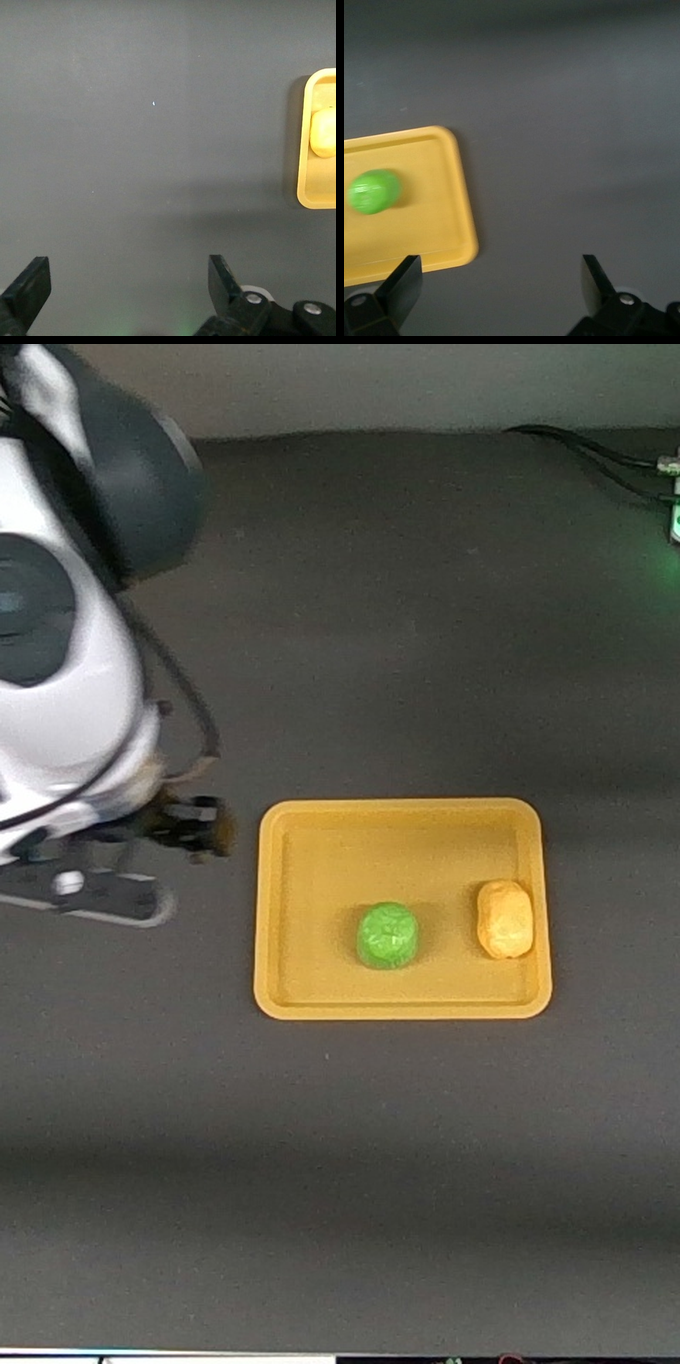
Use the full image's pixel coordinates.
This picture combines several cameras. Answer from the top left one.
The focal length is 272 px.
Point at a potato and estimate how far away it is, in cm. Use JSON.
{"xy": [328, 131], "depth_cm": 48.2}
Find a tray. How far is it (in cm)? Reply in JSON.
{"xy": [304, 140], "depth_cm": 51.3}
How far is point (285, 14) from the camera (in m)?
0.48
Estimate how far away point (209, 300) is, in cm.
62.8
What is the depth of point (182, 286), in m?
0.62
